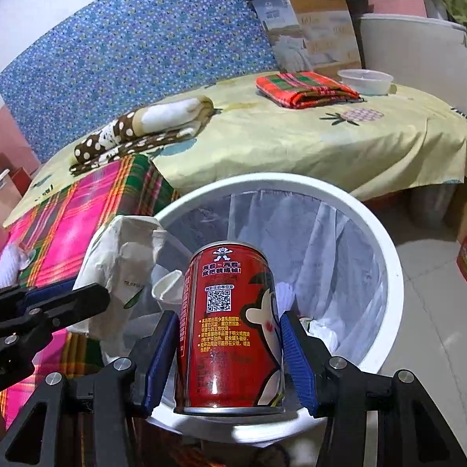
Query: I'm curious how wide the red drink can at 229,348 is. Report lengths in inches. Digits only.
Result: 1.8
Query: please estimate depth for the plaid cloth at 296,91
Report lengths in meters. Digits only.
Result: 0.571
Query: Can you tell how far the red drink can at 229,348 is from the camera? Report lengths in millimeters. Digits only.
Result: 91
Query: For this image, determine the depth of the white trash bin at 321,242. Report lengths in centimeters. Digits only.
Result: 23.8
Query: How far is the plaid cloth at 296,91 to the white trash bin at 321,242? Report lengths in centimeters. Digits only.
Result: 58.9
